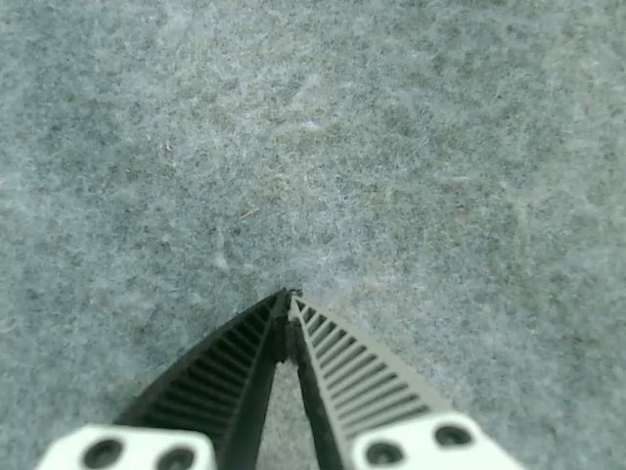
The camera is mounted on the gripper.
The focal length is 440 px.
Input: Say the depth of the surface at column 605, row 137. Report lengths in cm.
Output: 14.0 cm
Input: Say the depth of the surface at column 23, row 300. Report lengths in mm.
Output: 136 mm
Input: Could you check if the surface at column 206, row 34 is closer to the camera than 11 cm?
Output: no
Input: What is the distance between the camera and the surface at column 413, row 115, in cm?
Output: 14.1 cm
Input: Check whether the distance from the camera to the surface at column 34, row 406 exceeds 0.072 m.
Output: yes
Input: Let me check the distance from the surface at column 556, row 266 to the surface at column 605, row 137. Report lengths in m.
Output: 0.045 m
